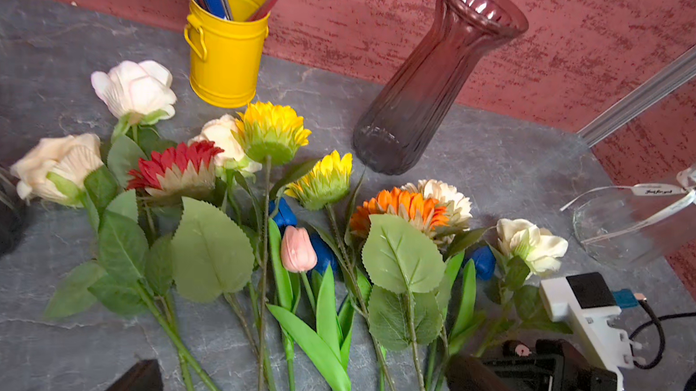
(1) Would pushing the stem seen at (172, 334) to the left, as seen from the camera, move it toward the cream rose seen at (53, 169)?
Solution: yes
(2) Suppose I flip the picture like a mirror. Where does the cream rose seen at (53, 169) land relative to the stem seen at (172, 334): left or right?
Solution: right
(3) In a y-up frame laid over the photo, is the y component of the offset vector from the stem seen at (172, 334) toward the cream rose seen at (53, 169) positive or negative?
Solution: positive
